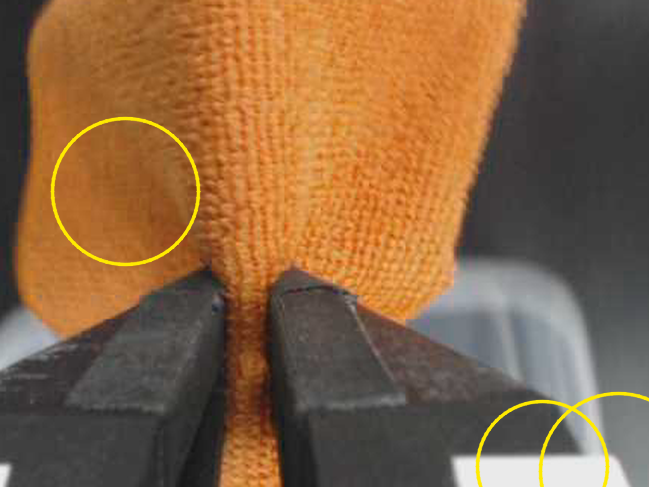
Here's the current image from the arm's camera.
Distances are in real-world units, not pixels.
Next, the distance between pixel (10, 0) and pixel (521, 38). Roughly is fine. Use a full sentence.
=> The real-world distance between pixel (10, 0) and pixel (521, 38) is approximately 203 mm.
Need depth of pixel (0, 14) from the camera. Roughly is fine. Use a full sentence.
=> The camera sees pixel (0, 14) at a depth of 379 mm.
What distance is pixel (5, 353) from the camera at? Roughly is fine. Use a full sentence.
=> Pixel (5, 353) appears at a camera distance of 325 mm.
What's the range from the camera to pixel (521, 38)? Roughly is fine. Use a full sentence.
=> Along the camera's viewing axis, pixel (521, 38) is 377 mm out.
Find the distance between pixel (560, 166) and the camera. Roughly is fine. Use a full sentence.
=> Looking through the camera, pixel (560, 166) is about 381 mm away.
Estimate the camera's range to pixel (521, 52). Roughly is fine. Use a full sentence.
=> The depth of pixel (521, 52) is 377 mm.
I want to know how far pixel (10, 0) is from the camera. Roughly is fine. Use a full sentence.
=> Pixel (10, 0) sits 378 mm from the camera.
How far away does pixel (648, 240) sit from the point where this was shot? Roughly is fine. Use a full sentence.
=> The camera sees pixel (648, 240) at a depth of 383 mm.
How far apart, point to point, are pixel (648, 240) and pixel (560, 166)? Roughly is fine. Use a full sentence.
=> The distance of pixel (648, 240) from pixel (560, 166) is about 44 mm.
